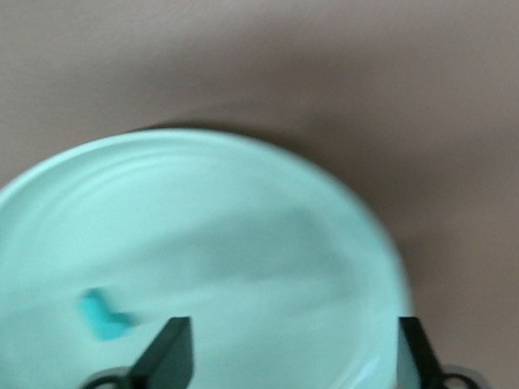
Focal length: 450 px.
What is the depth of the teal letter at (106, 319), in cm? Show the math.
Real size ≈ 2.7 cm
Edge pixels: (82, 295), (122, 335)
Size in the image = √((122 − 82)² + (335 − 295)²) = 57 px
Distance from the camera = focal length × real size ÷ size in the image = 450 × 2.7 ÷ 57 = 21.3 cm
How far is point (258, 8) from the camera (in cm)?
18.5
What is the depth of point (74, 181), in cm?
18.4
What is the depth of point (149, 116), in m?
0.194
